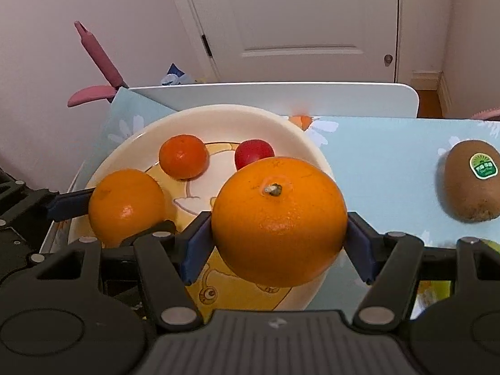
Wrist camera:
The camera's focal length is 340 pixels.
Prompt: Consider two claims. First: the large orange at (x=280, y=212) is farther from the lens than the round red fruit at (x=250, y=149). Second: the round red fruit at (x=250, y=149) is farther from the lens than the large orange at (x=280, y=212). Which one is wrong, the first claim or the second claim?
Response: the first claim

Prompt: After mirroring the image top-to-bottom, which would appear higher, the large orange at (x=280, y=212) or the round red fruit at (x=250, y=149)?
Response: the large orange

